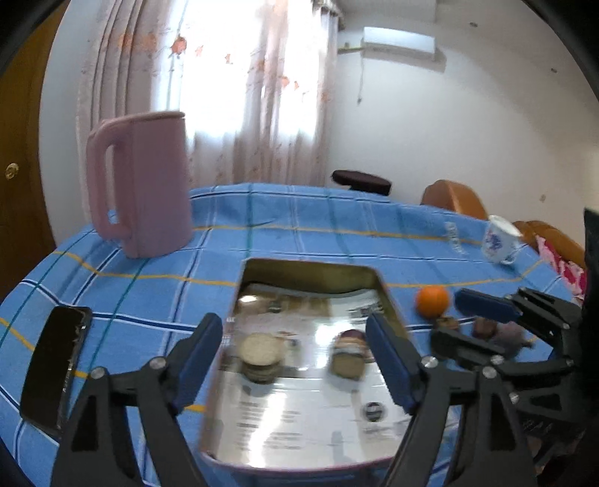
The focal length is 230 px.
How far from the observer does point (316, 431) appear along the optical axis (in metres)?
0.13

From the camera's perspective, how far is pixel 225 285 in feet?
0.86

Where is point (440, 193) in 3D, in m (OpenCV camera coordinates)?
(1.114, -0.475, 1.427)

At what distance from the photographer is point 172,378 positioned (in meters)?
0.06

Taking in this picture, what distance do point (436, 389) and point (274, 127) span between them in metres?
1.69

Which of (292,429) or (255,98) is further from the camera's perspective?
(255,98)

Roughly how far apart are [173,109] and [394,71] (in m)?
2.33

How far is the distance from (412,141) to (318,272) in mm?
2493

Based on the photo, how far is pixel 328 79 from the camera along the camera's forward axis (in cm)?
181.2

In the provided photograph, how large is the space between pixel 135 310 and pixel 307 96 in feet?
7.07

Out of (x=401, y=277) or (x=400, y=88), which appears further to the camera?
(x=400, y=88)

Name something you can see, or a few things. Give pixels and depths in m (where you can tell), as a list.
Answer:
- orange (432,299): 0.228 m
- pink jug (143,187): 0.253 m
- round pale fruit slice (260,350): 0.158 m
- white cup (498,239)
- metal tray (307,271): 0.248 m
- black phone (54,365)

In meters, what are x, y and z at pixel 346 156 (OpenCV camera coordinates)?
(0.612, -1.128, 2.375)

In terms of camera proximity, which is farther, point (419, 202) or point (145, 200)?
point (419, 202)

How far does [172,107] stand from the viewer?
2.376ft

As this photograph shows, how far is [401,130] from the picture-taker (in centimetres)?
200.1

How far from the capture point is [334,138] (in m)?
2.33

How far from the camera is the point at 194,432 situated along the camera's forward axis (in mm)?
116
